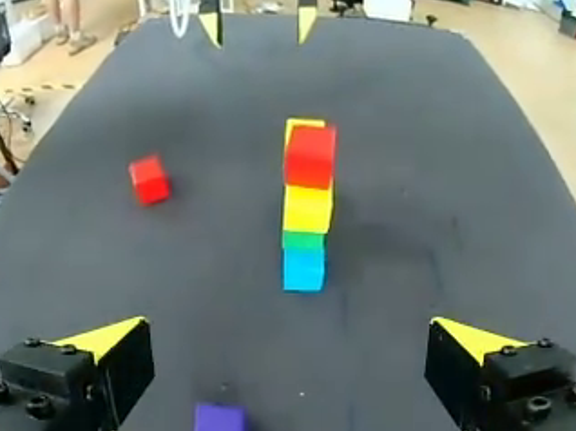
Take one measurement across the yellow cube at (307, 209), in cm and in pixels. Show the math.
Real size ~ 3.0 cm
Edge pixels: (285, 208), (330, 211)
Size in the image = sqrt((330 - 285)**2 + (211 - 208)**2) = 45 px
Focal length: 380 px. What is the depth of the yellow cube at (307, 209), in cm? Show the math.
Distance from the camera = focal length * real size / size in the image = 380 * 3.0 / 45 = 25.3 cm
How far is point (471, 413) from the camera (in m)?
0.075
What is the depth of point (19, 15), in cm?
287.5
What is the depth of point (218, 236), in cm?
33.3
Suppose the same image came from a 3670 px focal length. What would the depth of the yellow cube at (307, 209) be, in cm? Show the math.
Distance from the camera = focal length * real size / size in the image = 3670 * 3.0 / 45 = 244.7 cm
